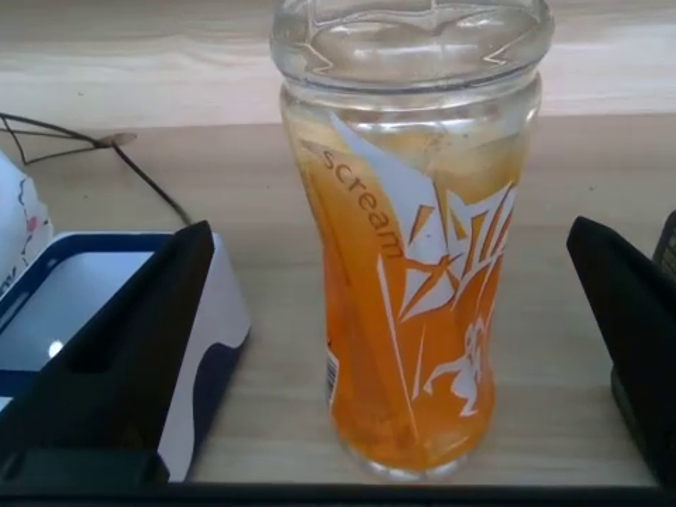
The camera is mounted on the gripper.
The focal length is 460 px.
Question: Camera-to-orange drink bottle at <413, 310> range (cm)?
Answer: 13.1 cm.

Question: Camera-to-spot at pixel <318, 149> range (cm)?
Answer: 11.0 cm.

Question: Camera-to-spot at pixel <37, 217> range (cm)?
Answer: 31.2 cm.

Question: Camera-to-spot at pixel <220, 175> range (cm)?
Answer: 42.6 cm.

Question: Camera-to-spot at pixel <96, 119> range (cm)?
Answer: 56.9 cm.

Question: Camera-to-spot at pixel <531, 366> range (cm)?
Answer: 22.1 cm.

Question: The spot at pixel <55, 137> or the spot at pixel <279, 468>: which one is nearer the camera?
Answer: The spot at pixel <279, 468>.

Question: what's the real distance the spot at pixel <531, 366> to the orange drink bottle at <413, 310>
(Unit: cm)
Answer: 12.3 cm.

